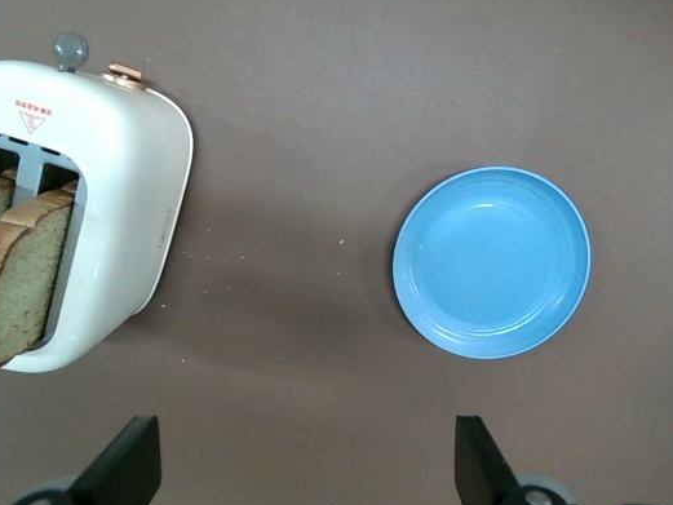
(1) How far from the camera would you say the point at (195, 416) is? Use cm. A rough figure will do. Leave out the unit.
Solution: 56
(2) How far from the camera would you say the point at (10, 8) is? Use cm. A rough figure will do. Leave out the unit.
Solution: 47
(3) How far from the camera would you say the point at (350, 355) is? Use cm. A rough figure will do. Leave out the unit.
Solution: 55
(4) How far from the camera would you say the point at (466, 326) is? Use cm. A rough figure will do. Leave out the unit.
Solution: 53
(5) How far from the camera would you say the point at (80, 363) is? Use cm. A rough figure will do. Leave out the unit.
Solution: 55
